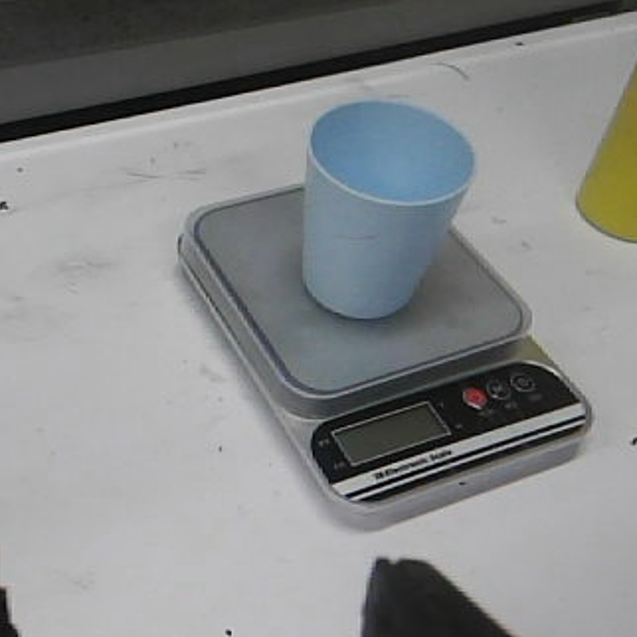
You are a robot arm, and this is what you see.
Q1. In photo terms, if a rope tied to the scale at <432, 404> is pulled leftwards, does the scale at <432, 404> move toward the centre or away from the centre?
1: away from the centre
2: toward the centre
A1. 2: toward the centre

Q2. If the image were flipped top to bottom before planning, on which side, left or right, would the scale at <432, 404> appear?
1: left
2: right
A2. 2: right

